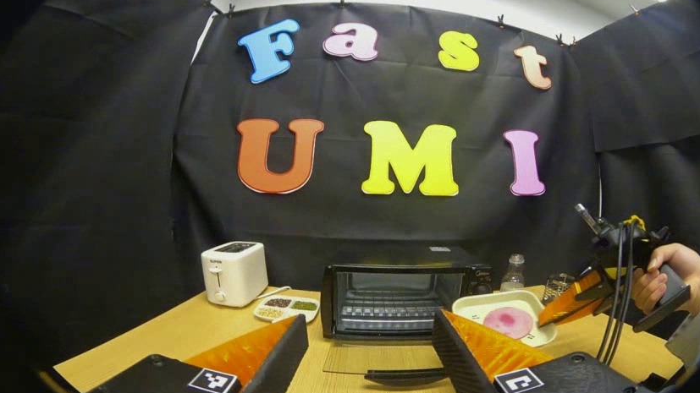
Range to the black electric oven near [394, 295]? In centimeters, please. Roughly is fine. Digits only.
61

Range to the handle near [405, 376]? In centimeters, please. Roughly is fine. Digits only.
30

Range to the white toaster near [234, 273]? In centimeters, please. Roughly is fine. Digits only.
58

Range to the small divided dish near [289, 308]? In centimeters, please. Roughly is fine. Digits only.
59

